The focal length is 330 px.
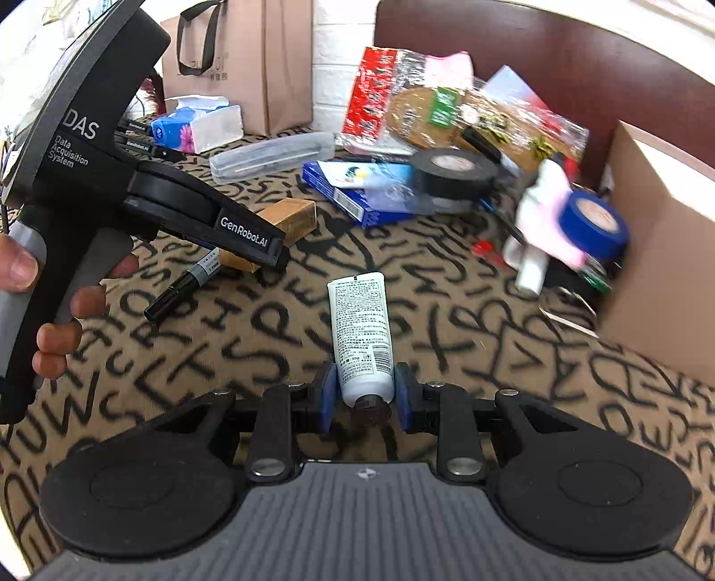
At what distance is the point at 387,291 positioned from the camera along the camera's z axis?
0.730 feet

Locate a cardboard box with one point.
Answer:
(661, 250)

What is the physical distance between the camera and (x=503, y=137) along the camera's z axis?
0.970ft

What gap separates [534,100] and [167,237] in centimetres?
42.2

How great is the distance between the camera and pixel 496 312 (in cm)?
21.2

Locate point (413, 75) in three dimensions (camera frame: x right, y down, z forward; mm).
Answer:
(48, -215, 285)

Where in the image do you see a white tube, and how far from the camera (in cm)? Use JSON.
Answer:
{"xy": [361, 333], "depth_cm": 13.9}

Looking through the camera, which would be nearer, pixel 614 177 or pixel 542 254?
pixel 542 254

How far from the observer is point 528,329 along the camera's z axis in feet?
0.665

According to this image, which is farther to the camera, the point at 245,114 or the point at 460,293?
the point at 245,114

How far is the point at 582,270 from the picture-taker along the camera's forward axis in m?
0.205

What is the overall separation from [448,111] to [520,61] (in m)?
0.172

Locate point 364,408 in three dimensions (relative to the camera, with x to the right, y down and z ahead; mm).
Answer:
(-1, 43, 115)

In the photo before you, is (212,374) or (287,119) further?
(287,119)

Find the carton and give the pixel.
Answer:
(276,223)

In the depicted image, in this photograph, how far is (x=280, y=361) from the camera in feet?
0.580

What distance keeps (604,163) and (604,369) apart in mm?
305

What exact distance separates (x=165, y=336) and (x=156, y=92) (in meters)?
0.727

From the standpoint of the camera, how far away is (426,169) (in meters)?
0.261

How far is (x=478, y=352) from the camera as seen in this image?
0.186m
